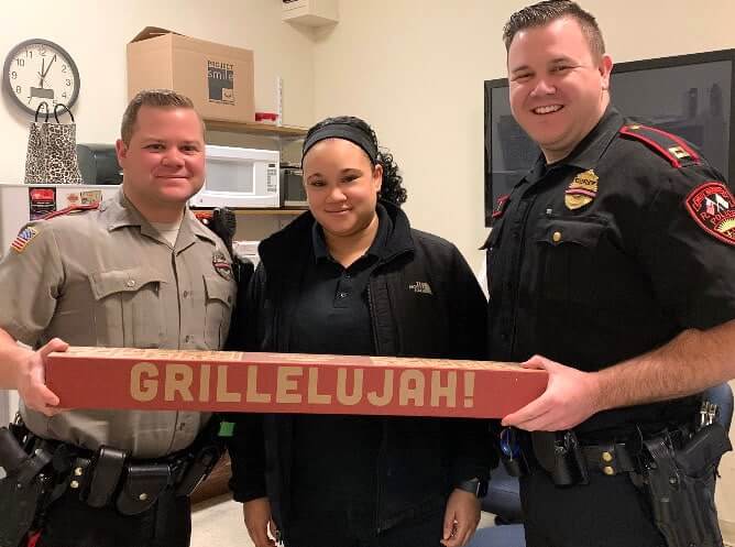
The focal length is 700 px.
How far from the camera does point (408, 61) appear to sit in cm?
436

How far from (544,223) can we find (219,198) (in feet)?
8.98

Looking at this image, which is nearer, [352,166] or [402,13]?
[352,166]

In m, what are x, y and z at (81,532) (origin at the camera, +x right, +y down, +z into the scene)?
(-0.63, 0.57, 1.54)

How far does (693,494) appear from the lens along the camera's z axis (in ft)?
4.24

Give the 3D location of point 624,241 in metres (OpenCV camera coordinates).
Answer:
(0.47, -0.06, 1.29)

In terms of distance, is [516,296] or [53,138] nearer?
[516,296]

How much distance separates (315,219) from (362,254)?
159 mm

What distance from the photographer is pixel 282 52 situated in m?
4.71

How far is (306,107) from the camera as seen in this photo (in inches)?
193

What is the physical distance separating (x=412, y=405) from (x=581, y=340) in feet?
1.16

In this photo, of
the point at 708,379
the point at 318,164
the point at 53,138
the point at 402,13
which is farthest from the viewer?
the point at 402,13

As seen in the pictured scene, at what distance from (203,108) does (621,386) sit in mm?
3064

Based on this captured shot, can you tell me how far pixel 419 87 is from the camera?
170 inches

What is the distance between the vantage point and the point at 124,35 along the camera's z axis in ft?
12.6

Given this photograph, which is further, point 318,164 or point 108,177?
point 108,177

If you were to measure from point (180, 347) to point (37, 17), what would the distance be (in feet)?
8.70

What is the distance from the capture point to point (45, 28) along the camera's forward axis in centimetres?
352

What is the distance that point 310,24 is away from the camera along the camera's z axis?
15.8 feet

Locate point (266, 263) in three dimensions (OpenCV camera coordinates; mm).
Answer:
(-242, -24, 1689)

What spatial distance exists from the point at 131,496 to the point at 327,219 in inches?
29.3

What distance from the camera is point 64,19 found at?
3.59m

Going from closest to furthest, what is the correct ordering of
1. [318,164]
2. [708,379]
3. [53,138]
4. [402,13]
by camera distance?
[708,379]
[318,164]
[53,138]
[402,13]
